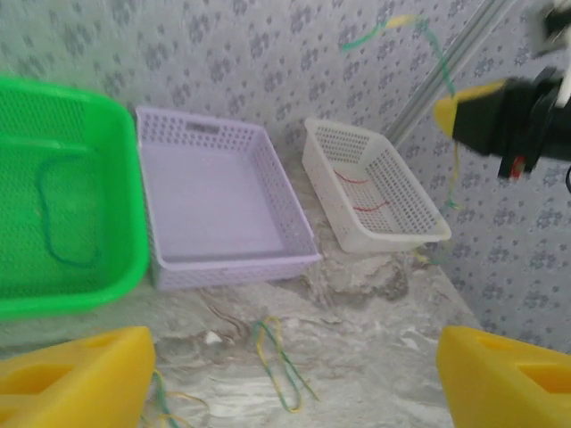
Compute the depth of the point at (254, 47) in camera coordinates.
64 cm
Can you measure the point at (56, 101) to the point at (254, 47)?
34 cm
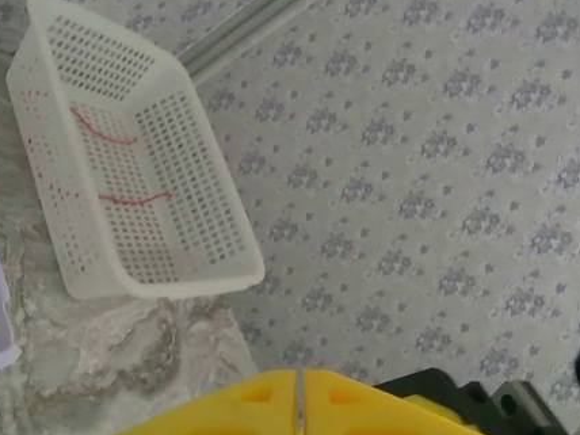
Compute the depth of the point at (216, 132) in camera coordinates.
85 cm
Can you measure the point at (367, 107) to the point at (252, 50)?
21 cm
